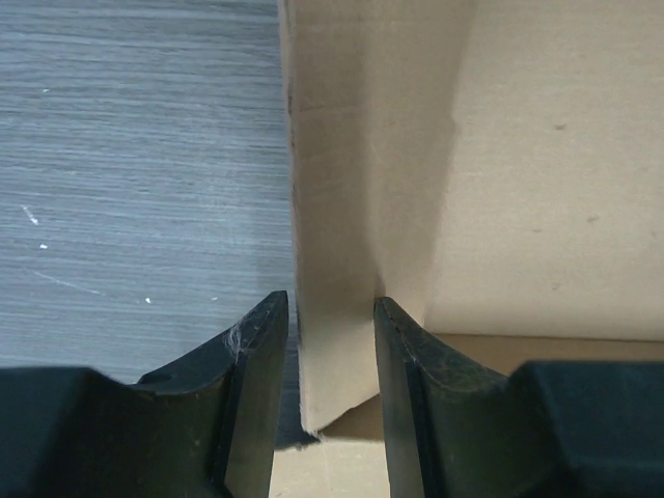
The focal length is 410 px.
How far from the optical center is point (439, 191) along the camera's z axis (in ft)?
0.56

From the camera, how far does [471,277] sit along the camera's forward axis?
19.3cm

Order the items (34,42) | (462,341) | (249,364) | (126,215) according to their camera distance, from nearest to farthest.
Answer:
1. (249,364)
2. (34,42)
3. (126,215)
4. (462,341)

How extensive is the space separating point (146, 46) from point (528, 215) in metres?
0.17

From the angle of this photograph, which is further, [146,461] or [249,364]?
[249,364]

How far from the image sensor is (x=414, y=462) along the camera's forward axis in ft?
0.24

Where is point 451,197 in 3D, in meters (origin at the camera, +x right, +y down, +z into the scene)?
(0.051, -0.023, 0.172)

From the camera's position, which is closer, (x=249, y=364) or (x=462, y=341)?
(x=249, y=364)

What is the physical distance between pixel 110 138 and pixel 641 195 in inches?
8.75

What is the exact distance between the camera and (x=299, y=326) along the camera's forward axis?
0.15 metres

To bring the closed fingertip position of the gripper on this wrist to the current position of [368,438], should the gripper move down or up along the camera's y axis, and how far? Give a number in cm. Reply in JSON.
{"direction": "down", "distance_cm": 6.4}

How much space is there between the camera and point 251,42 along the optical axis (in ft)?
0.48

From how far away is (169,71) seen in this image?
0.501 ft

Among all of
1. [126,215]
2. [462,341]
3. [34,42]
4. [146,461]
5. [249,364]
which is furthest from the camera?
[462,341]

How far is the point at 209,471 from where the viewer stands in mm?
66

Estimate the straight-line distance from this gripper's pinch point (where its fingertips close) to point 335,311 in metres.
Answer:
0.008

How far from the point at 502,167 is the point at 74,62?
0.17 m

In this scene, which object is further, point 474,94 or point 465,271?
point 465,271

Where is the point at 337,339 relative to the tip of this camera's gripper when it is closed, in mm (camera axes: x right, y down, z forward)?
(4, 18, 9)

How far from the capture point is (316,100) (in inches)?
4.78

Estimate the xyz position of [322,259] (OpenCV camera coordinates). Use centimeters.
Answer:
(-0.4, 0.3, 14.2)

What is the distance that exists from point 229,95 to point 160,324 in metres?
0.13

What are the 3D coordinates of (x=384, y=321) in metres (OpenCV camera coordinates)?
(0.015, 0.020, 0.117)

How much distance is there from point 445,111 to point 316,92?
5.7 centimetres

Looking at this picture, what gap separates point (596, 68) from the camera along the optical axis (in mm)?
143

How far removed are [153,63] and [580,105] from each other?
6.33 inches

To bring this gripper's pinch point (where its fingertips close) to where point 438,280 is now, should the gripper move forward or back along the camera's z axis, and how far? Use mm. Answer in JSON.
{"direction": "forward", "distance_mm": 45}
